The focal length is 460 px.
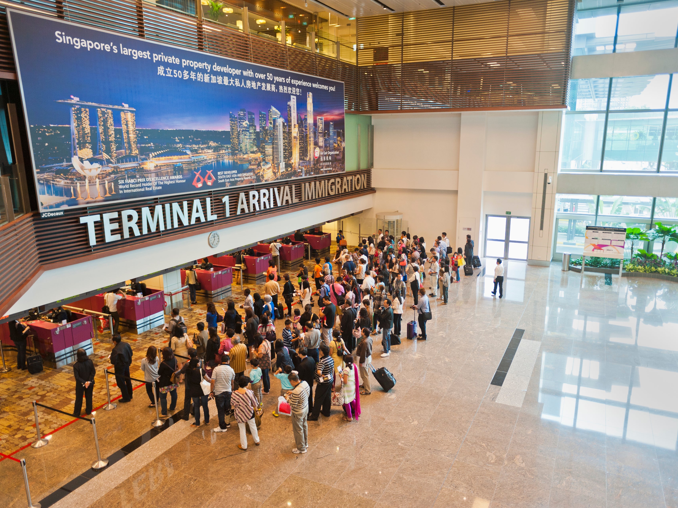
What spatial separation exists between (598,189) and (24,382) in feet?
64.4

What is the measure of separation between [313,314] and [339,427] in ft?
8.86

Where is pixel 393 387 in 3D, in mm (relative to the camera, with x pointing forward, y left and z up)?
(9229, -1102, -2680)

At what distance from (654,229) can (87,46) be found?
20.1 meters

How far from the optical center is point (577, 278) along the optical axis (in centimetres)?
1741

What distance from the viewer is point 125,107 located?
9.75 meters

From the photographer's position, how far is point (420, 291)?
11.1 meters

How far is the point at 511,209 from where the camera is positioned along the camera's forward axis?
1976cm

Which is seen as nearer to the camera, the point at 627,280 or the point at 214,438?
the point at 214,438

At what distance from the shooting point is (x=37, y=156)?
8195 millimetres

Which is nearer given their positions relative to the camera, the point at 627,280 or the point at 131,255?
the point at 131,255

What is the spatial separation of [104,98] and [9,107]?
5.77 feet

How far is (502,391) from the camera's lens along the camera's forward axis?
9006 millimetres

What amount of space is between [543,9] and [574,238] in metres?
9.20

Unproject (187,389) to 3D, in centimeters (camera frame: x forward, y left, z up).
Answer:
(779, 256, -229)

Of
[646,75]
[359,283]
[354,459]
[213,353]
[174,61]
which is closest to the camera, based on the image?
[354,459]

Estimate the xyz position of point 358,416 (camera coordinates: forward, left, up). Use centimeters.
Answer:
(819, -36, -290)

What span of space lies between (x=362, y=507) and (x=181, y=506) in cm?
242

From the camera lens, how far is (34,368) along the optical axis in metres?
10.2

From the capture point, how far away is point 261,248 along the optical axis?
17.6m

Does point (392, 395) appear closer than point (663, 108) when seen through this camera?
Yes

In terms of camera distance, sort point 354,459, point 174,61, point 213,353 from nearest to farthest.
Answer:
1. point 354,459
2. point 213,353
3. point 174,61

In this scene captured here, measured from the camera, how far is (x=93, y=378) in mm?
8748
